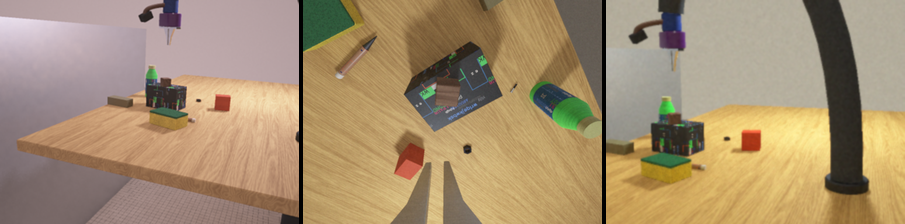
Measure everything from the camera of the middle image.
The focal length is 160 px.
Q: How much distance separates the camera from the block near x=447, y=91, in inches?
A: 8.1 in
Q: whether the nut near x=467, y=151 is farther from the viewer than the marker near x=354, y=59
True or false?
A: True
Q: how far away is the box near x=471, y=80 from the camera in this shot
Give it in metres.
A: 0.232 m
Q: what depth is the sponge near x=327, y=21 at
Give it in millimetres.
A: 220 mm
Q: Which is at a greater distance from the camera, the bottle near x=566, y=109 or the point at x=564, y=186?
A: The point at x=564, y=186
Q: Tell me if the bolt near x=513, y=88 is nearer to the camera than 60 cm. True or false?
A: True
